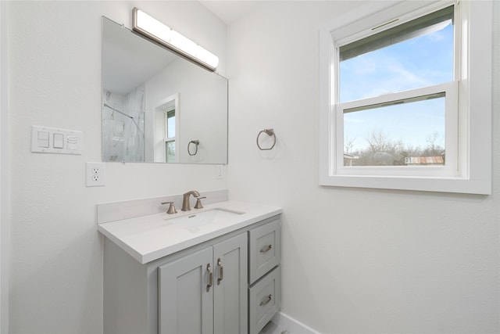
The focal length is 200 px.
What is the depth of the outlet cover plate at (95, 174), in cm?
102.4
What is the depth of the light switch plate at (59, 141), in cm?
90.8
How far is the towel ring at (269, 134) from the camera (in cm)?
144.7
